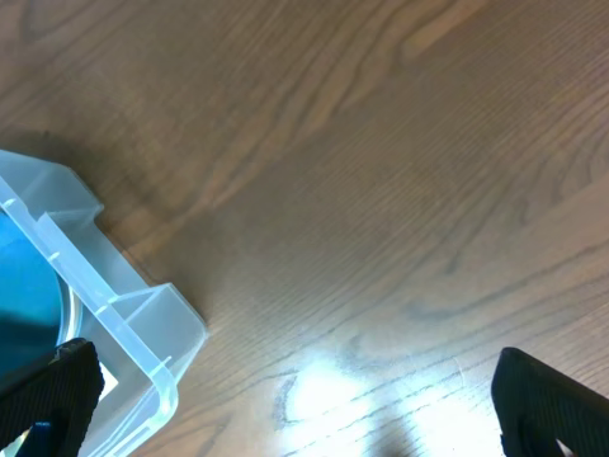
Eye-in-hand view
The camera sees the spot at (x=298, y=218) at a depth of 390 mm.
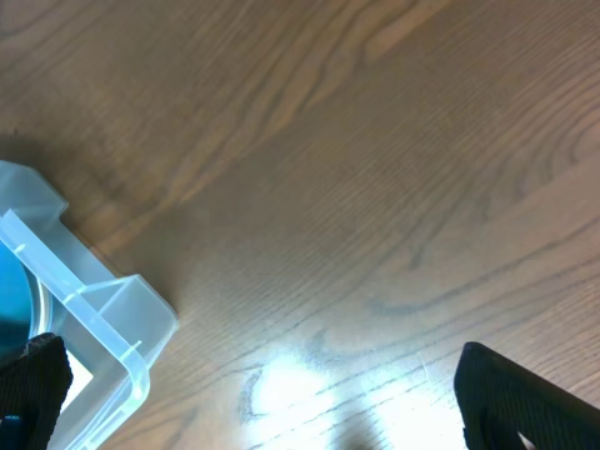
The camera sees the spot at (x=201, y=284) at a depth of 397 mm.
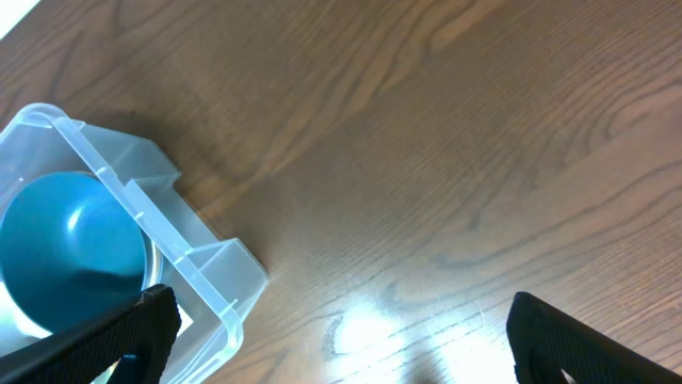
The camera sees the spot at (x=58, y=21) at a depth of 426 mm.
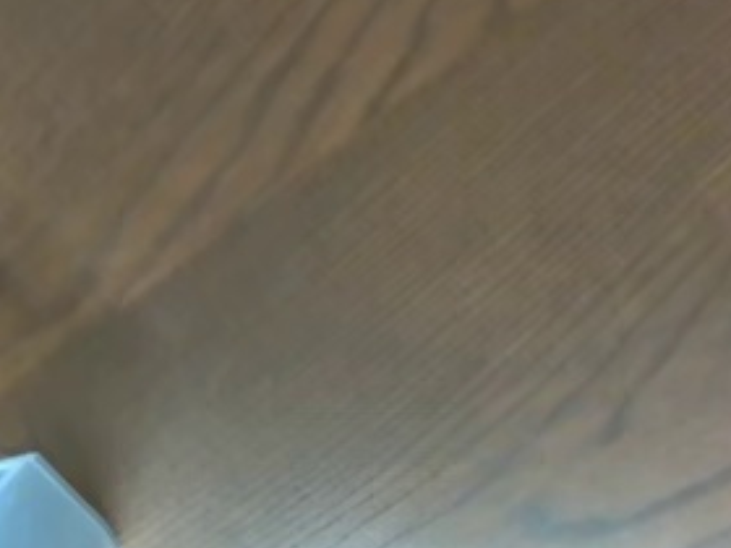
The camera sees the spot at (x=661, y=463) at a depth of 379 mm.
